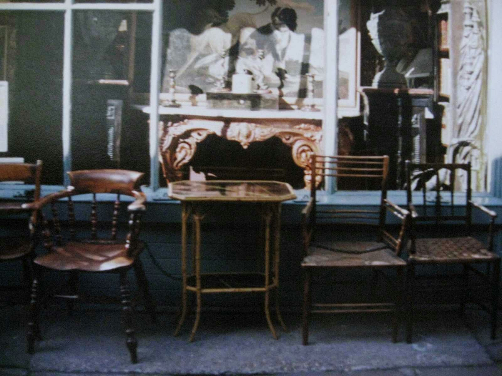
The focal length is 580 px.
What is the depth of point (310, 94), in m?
4.734
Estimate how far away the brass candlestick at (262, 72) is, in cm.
501.6
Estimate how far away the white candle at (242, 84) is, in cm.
476.2
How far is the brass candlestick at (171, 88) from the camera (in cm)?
458.2
